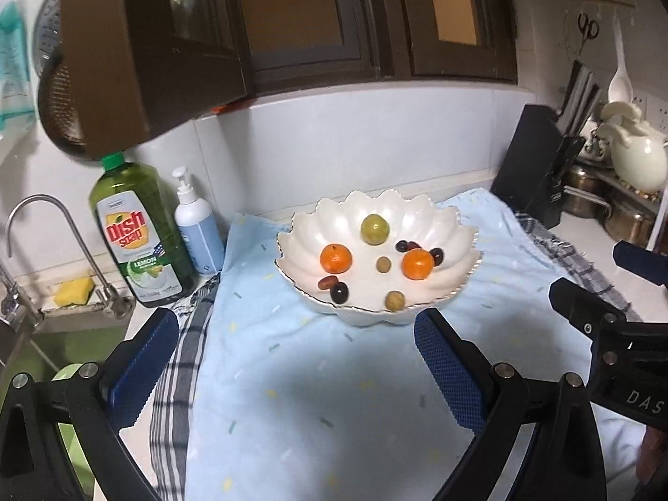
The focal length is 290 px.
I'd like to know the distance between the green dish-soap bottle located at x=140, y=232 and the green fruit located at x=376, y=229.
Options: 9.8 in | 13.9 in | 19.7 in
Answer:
13.9 in
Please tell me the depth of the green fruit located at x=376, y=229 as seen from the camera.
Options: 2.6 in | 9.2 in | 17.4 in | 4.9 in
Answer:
17.4 in
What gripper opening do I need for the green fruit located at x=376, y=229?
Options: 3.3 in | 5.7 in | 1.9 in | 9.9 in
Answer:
1.9 in
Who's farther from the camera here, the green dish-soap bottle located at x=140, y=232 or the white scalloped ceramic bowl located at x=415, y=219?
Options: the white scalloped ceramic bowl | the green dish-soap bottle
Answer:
the white scalloped ceramic bowl
